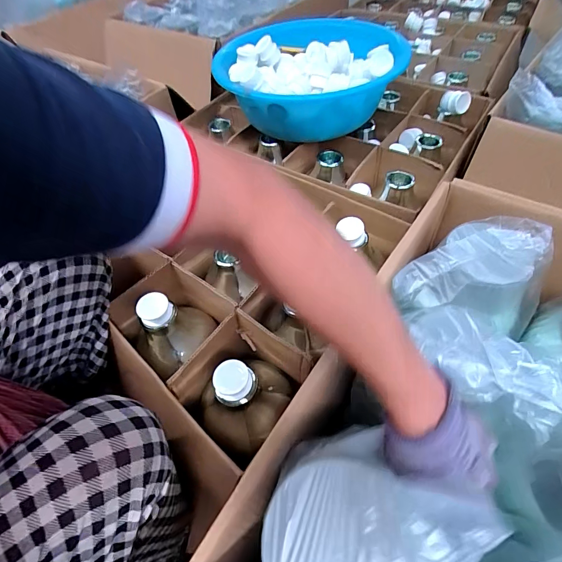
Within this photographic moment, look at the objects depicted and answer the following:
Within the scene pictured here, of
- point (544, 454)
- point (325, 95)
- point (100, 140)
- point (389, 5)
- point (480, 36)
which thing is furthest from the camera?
point (389, 5)

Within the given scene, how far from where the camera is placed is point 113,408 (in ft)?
0.92

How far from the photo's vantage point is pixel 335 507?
0.23 metres

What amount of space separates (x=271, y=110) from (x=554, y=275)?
1.712ft

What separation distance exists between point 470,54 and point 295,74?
536 millimetres

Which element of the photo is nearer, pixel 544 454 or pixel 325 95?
pixel 544 454

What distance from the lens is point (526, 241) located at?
41.3cm

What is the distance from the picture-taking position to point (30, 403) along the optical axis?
1.387ft

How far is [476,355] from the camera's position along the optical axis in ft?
1.14

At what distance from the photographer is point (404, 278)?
42.4 centimetres

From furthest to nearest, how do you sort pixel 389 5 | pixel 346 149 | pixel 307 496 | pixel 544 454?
pixel 389 5
pixel 346 149
pixel 544 454
pixel 307 496

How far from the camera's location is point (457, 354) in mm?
344

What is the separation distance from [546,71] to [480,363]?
26.60 inches

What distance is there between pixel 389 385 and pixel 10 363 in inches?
16.91

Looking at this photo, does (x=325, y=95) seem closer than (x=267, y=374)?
No

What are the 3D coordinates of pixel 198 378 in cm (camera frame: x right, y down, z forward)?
(-11.5, 13.6, 48.7)

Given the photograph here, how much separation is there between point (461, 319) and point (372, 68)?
518 millimetres

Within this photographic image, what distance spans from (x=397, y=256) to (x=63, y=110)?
360mm

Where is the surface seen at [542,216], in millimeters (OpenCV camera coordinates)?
(334, -82, 447)

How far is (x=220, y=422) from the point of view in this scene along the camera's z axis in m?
0.45

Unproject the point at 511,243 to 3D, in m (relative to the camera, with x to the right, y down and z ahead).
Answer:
(0.273, -0.044, 0.415)

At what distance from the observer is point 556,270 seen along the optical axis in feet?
1.51

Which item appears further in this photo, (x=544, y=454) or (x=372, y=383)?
(x=544, y=454)
